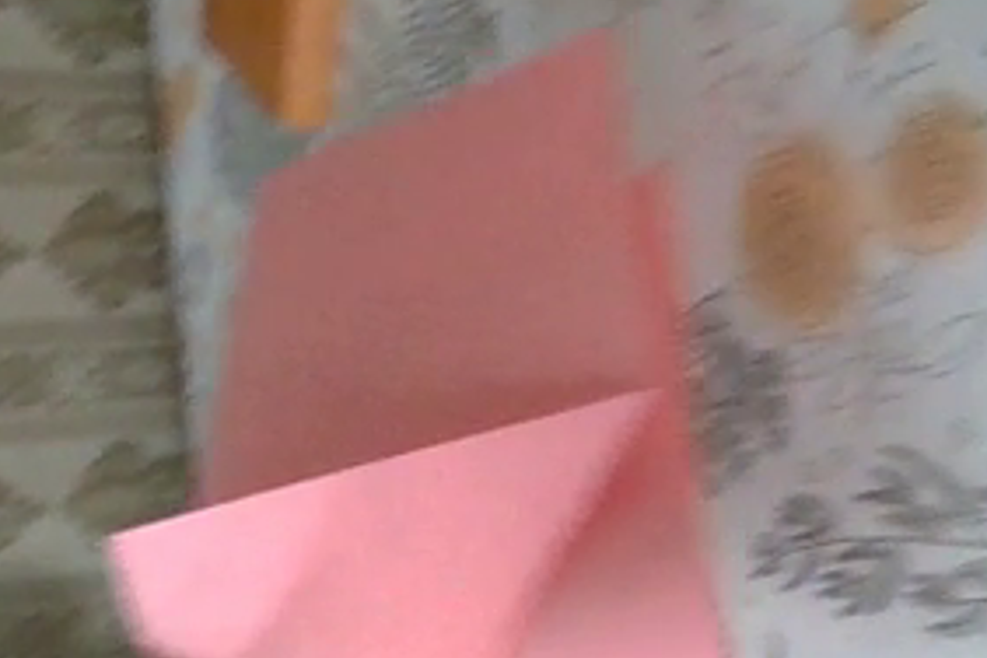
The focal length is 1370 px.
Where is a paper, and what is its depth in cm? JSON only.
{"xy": [432, 589], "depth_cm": 22.3}
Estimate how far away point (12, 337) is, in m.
0.75
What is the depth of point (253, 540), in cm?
22.9
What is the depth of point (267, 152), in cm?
58.2
